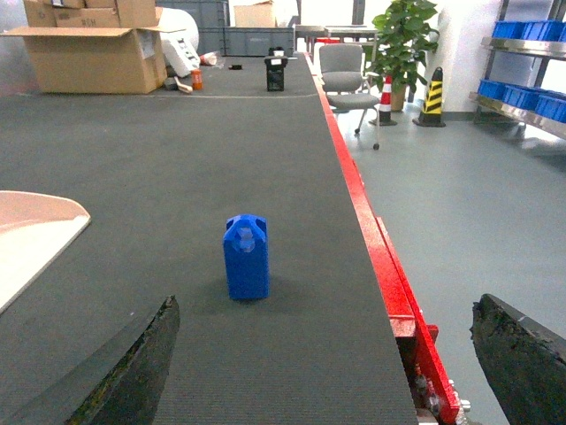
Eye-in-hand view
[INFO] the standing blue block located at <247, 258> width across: 4.6cm.
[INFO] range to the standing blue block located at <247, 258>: 37.9cm.
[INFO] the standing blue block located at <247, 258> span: 10.0cm.
